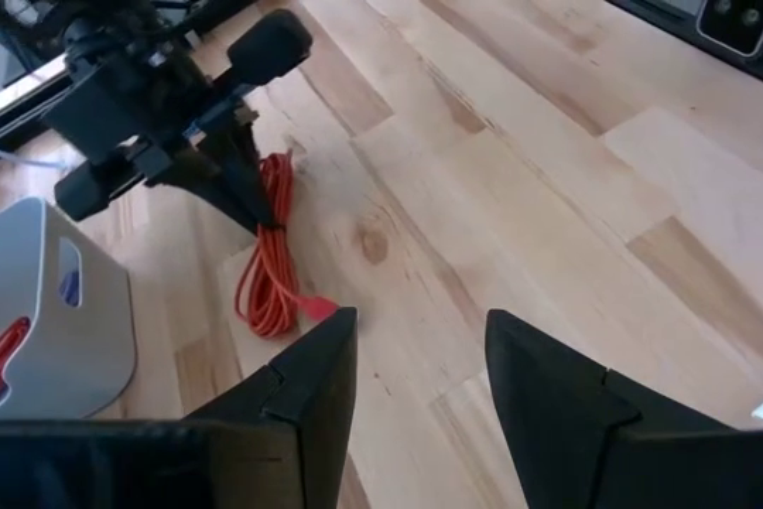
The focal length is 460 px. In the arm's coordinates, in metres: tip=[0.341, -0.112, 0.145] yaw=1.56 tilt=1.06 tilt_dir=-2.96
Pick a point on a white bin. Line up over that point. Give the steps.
White bin: at (0, 269)
Spot straight below the gripper: (503, 475)
Offset right in the image ~ -0.334 m
Offset up in the image ~ 0.150 m
Image right, in the arm's axes = (cos(yaw), sin(yaw)) = (cos(1.56), sin(1.56)) = (0.011, 1.000)
Image up, in the arm's axes = (-sin(yaw), cos(yaw)) = (-1.000, 0.011)
Move = offset right * image right + offset up * image up = -0.334 * (0.011, 1.000) + 0.150 * (-1.000, 0.011) = (-0.154, -0.332) m
New position = tip + move = (0.341, -0.112) + (-0.154, -0.332) = (0.187, -0.444) m
Length of the move = sqrt((-0.154)**2 + (-0.332)**2) = 0.366 m
Already lined up (within 0.02 m)? 0.366 >= 0.02, so no
